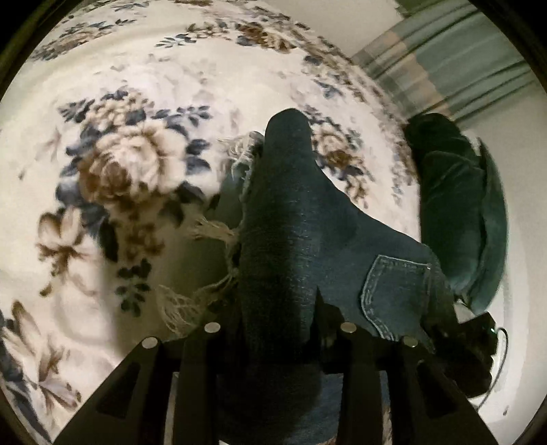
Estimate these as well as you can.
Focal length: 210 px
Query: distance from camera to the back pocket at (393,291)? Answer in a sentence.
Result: The distance between the lens and the back pocket at (393,291) is 0.177m.
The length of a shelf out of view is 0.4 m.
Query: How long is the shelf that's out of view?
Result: The shelf is 0.4 m long.
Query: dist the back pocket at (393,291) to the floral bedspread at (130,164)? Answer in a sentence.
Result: The vector from the back pocket at (393,291) to the floral bedspread at (130,164) has a length of 0.281m.
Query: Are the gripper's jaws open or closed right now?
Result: The gripper looks open, with its dark jaws spread apart.
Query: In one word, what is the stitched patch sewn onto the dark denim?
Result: Pocket
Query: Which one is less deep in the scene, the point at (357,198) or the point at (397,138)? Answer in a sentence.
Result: For the point at (357,198) versus the point at (397,138), closer to the camera is the point at (357,198).
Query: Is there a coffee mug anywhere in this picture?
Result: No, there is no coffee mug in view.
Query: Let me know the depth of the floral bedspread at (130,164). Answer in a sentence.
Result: The z-distance from the camera to the floral bedspread at (130,164) is 0.157m.
